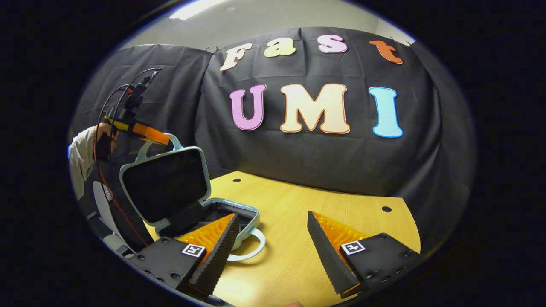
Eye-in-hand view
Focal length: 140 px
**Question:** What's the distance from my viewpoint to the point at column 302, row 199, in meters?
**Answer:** 0.61 meters

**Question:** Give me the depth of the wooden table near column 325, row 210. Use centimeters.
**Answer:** 51 centimeters

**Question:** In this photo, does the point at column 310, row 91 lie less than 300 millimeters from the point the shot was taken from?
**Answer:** no

